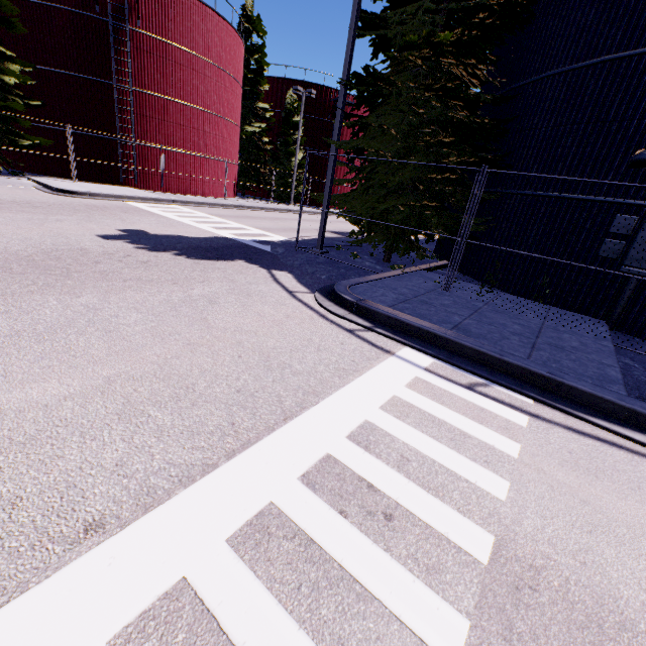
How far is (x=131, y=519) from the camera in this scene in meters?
2.15

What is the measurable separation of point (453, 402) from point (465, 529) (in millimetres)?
1816

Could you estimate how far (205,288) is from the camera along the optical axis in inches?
258

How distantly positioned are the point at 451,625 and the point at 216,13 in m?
32.3

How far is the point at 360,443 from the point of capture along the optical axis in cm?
315

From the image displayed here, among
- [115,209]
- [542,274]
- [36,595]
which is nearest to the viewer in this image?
[36,595]

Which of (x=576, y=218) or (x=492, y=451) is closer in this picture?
(x=492, y=451)

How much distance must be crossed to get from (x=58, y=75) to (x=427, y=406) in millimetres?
28163

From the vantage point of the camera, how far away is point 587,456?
3523 mm

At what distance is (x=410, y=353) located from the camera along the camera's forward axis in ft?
17.1

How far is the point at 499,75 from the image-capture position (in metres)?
11.3

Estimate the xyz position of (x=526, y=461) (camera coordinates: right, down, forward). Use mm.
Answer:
(2072, 1414, 3291)

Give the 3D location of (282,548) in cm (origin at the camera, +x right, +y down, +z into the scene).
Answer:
(-27, 149, 213)

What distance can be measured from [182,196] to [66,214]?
13.6m

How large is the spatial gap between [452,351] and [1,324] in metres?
6.39

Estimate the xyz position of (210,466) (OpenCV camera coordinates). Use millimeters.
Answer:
(-916, 1171, 2629)

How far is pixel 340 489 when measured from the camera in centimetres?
263

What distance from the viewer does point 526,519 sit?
265 centimetres

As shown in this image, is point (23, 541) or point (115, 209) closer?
point (23, 541)

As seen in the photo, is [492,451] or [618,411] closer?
[492,451]

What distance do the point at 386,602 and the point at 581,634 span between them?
120cm

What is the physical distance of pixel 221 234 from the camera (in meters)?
12.4

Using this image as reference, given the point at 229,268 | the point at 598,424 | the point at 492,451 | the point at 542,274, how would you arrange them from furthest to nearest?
the point at 542,274 > the point at 229,268 > the point at 598,424 > the point at 492,451
